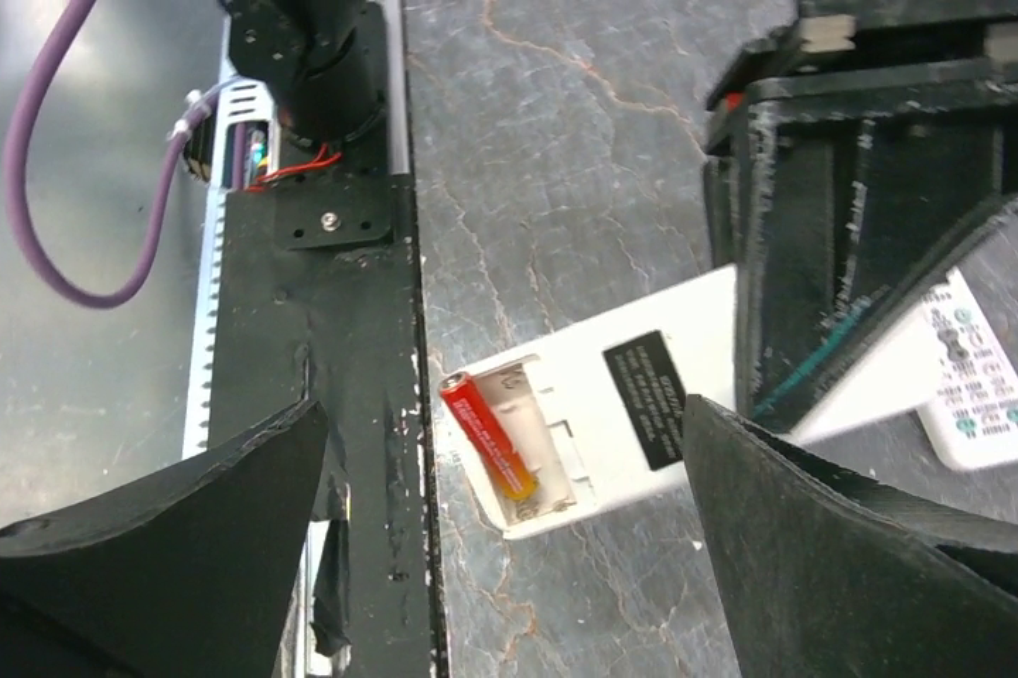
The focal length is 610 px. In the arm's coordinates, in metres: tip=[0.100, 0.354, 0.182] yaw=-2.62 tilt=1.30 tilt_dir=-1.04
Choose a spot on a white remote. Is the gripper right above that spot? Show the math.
White remote: at (987, 431)
Where the gripper would land: (505, 432)
Error right in the image ≈ 0.223 m
Error up in the image ≈ 0.031 m
Image right, in the arm's axes = (cos(yaw), sin(yaw)) = (cos(-2.62), sin(-2.62)) = (-0.867, -0.498)
Image up, in the arm's axes = (-sin(yaw), cos(yaw)) = (0.498, -0.867)
Move = error right × image right + error up × image up = 0.223 × (-0.867, -0.498) + 0.031 × (0.498, -0.867) = (-0.178, -0.138) m
New position = tip + move = (0.100, 0.354) + (-0.178, -0.138) = (-0.078, 0.216) m
Distance to move = √((-0.178)² + (-0.138)²) = 0.225 m
Lined up (within 0.02 m)? 0.225 ≥ 0.02, so no
